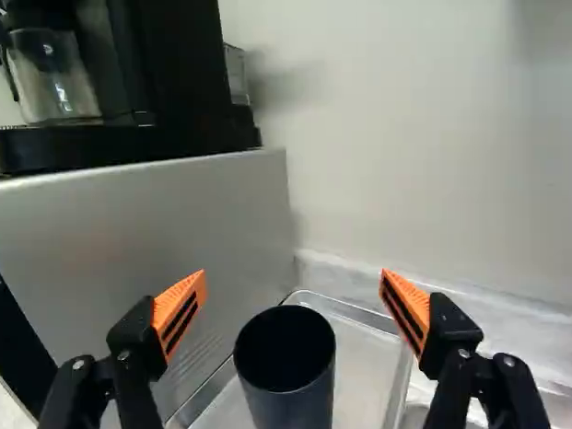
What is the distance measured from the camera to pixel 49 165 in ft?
0.571

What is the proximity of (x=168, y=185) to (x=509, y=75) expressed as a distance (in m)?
0.417

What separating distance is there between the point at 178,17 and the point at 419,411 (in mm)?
553

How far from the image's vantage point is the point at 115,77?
0.775ft

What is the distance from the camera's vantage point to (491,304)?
313 mm

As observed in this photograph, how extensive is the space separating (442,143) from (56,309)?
46.3 cm

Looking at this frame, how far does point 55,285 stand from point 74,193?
7.1 centimetres

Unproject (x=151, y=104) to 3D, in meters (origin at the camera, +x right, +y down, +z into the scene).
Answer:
(-0.140, -0.114, 0.236)

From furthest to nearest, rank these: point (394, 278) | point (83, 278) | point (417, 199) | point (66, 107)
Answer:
1. point (417, 199)
2. point (66, 107)
3. point (83, 278)
4. point (394, 278)

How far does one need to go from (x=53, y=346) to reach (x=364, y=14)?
51.8 cm

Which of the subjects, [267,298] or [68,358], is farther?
[267,298]

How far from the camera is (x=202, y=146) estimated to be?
0.286m

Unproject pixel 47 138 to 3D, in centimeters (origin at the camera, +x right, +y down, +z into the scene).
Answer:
(-18.7, -5.9, 17.4)

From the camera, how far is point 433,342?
0.107 meters

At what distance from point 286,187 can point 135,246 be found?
0.824ft

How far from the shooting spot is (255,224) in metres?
0.342

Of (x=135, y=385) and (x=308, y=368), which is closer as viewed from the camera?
(x=135, y=385)

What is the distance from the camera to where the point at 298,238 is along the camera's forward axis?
1.678ft

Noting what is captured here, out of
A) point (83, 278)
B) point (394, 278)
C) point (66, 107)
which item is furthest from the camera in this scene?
point (66, 107)

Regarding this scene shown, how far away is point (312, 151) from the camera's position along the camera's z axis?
1.416 ft

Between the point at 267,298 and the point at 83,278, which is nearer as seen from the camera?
the point at 83,278

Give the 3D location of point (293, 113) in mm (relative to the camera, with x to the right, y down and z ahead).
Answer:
(14, -193, 433)

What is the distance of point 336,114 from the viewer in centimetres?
38.7
